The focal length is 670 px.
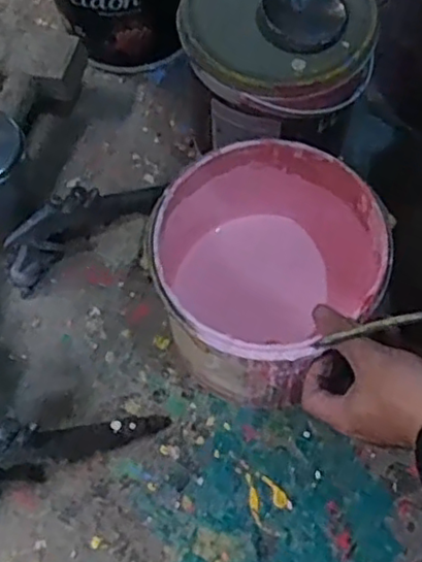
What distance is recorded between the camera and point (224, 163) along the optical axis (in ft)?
1.779

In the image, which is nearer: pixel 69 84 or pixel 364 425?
pixel 364 425

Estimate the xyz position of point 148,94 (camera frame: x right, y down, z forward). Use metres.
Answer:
(-0.077, -0.228, 0.808)

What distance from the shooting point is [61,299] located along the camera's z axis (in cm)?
71.0

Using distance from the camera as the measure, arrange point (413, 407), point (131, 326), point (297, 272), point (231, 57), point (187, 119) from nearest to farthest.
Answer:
1. point (413, 407)
2. point (231, 57)
3. point (297, 272)
4. point (131, 326)
5. point (187, 119)

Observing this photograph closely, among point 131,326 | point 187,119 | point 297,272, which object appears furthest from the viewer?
point 187,119

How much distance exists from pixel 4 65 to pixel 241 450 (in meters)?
0.477

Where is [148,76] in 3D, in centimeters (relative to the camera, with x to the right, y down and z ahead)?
(-7.8, -25.2, 81.7)

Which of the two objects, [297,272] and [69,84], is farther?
[69,84]

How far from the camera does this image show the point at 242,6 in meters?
0.587

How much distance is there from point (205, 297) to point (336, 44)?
0.827 ft

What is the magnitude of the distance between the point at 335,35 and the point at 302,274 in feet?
0.707

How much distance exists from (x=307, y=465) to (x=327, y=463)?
0.060 feet

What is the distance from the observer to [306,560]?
60.3 centimetres

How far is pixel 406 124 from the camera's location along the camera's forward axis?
771mm

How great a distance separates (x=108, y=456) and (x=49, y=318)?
0.515ft

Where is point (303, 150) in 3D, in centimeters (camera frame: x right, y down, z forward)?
(7.5, -10.6, 53.6)

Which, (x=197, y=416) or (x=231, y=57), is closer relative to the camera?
(x=231, y=57)

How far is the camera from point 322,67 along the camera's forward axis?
1.850 ft

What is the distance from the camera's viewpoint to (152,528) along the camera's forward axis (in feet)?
2.023

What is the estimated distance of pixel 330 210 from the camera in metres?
0.621

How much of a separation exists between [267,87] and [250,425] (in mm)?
314

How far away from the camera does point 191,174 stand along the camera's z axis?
0.529 metres
